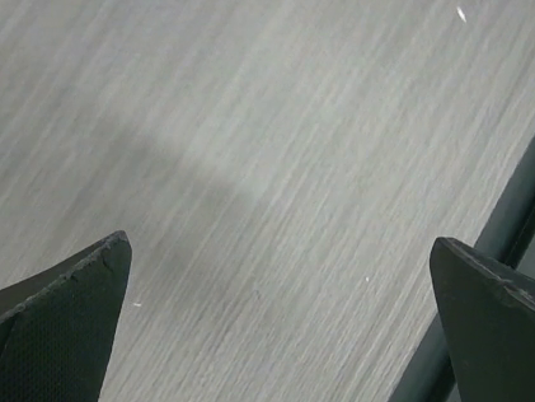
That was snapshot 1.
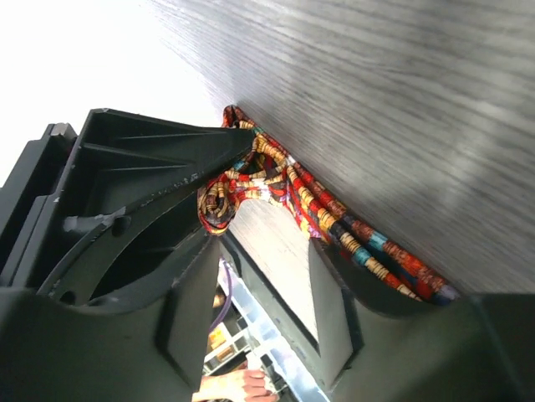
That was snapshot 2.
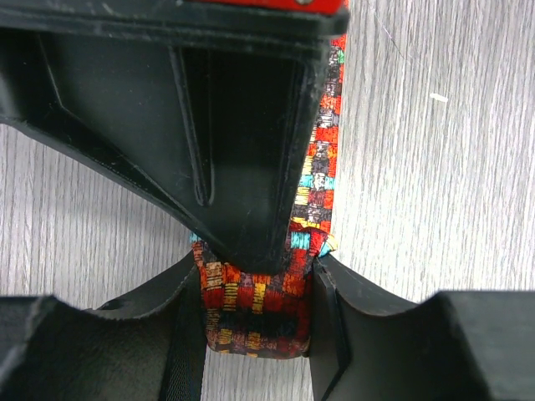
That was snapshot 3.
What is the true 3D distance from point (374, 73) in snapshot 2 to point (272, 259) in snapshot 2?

~22.8 centimetres

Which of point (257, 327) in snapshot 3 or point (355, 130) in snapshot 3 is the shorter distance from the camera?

point (257, 327) in snapshot 3

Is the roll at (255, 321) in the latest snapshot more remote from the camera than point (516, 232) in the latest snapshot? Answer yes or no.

no

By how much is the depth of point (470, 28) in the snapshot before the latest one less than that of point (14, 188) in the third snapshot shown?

8.9 centimetres

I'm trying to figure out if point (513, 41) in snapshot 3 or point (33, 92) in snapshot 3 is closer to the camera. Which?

point (33, 92) in snapshot 3

